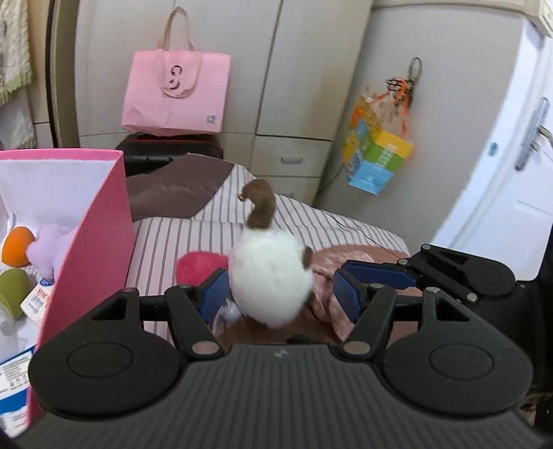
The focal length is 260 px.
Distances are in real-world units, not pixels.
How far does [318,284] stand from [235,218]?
0.178 metres

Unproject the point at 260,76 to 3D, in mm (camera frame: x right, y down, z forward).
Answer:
(-64, -474, 806)

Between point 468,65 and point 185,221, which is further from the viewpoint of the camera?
point 468,65

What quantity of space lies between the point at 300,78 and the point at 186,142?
18.50 inches

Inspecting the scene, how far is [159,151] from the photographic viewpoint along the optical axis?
0.684 m

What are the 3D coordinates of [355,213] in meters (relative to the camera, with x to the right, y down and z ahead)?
(0.280, 0.000, 0.920)

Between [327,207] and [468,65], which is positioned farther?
[327,207]

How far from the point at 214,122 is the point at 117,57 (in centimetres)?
42.7

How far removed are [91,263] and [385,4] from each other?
1116 mm

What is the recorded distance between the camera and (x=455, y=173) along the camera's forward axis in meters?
0.490

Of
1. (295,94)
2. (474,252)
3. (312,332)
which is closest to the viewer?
(312,332)

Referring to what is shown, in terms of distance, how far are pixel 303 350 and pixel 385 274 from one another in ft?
0.428

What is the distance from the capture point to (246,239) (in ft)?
0.638

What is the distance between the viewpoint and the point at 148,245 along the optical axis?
256 mm

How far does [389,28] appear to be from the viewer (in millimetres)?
683

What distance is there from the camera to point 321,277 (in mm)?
237

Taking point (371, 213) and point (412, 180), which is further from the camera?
point (371, 213)

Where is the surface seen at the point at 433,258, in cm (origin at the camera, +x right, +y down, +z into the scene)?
(11.8, 3.5, 16.9)

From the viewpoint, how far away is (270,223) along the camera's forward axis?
0.675ft

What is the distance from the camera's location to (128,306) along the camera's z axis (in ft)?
0.245

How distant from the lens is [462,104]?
1.472ft

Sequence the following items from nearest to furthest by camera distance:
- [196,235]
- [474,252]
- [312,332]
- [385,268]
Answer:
[385,268], [312,332], [196,235], [474,252]

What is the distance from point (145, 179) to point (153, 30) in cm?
58.6
